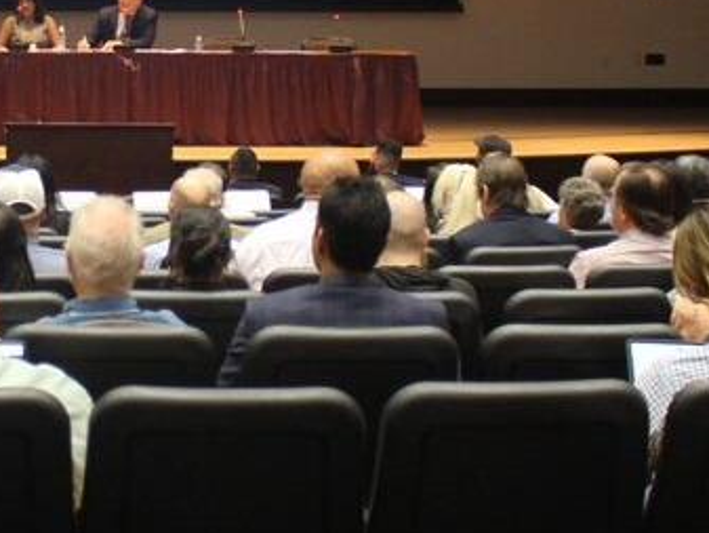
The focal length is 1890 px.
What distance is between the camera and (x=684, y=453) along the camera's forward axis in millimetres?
2870

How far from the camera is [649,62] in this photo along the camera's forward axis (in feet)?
50.9

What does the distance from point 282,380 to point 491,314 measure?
5.42ft

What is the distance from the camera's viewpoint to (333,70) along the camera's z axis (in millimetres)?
11639

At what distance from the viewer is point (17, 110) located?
36.7ft

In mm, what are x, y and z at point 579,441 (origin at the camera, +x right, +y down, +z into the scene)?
(313, 245, 2809)

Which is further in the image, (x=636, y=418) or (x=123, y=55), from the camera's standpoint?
(x=123, y=55)

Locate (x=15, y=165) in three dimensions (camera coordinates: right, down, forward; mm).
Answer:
(-1402, -414, 7785)

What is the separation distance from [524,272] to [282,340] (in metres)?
1.78

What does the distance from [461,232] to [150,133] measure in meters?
4.22

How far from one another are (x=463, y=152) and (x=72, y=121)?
233cm

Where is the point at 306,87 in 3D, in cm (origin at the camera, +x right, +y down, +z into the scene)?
(-29, -109, 1163)

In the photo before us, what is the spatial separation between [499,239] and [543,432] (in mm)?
3150

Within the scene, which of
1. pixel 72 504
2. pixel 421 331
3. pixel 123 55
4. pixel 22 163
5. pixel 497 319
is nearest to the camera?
pixel 72 504

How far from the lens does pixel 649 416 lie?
293cm

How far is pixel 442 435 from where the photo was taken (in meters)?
2.75

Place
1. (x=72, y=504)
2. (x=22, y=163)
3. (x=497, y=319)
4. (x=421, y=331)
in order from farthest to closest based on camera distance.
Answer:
1. (x=22, y=163)
2. (x=497, y=319)
3. (x=421, y=331)
4. (x=72, y=504)

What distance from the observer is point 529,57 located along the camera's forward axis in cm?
1528

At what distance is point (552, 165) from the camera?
38.0 ft

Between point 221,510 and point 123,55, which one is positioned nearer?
point 221,510

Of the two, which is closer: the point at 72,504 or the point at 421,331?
the point at 72,504

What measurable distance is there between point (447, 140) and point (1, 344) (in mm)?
8906

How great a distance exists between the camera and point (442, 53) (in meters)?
15.1
